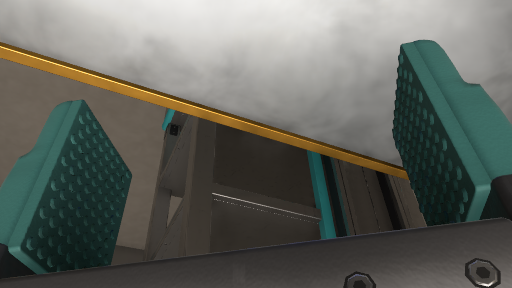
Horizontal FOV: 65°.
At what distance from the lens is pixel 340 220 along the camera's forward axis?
733 millimetres

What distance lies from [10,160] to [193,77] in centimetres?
151.7

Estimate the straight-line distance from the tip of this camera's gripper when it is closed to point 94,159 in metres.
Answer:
0.050

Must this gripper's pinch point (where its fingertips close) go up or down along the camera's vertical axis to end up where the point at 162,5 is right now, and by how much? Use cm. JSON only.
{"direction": "up", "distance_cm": 9.4}

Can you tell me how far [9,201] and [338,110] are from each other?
0.315 m

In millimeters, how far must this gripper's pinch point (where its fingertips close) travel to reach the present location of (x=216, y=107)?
241

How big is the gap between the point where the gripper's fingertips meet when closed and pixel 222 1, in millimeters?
191

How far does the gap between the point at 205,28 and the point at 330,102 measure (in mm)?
134

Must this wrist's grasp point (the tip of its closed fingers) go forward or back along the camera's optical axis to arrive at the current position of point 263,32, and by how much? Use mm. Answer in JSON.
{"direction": "forward", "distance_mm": 183}

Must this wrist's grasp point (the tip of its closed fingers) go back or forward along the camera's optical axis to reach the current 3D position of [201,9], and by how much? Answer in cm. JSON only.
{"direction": "forward", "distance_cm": 16.8}

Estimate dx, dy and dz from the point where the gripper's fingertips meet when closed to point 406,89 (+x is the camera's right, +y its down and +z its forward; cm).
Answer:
(4.4, -0.7, -2.1)

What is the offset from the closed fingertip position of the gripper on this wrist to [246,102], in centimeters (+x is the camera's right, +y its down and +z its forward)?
(-0.6, -3.0, 23.4)

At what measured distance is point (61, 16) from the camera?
11.77 inches

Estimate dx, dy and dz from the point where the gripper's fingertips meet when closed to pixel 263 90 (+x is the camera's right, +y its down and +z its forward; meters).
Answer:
(0.010, -0.039, 0.225)

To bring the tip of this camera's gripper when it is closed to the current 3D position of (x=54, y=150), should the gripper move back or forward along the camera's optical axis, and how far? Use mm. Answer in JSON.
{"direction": "back", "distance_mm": 23}

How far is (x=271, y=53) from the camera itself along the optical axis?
0.328 meters

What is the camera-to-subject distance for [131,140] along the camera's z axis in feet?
4.913

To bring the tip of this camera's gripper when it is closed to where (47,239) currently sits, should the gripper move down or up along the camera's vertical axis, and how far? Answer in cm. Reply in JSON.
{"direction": "down", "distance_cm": 3.2}

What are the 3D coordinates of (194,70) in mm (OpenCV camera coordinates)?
(-52, -62, 338)

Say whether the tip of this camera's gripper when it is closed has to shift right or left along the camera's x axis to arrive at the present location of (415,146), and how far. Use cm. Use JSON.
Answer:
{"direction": "right", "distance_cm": 4.8}
